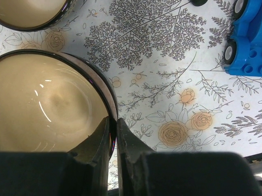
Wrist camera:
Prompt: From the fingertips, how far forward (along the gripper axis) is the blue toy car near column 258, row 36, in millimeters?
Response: 73mm

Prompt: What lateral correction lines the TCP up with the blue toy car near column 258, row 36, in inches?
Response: 5.5in to the right

